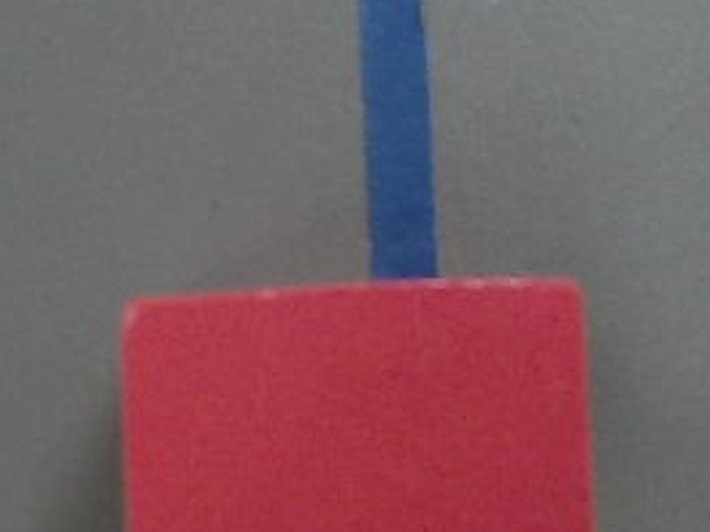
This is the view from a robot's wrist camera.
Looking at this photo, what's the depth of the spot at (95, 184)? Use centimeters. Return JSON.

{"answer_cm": 18.3}

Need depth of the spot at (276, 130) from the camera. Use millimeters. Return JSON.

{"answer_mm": 185}

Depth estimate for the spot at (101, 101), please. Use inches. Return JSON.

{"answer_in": 7.2}

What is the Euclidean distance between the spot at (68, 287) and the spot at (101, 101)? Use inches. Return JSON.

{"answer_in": 1.1}

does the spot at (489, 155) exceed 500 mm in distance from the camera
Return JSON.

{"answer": false}

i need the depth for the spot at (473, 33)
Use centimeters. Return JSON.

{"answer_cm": 18.8}

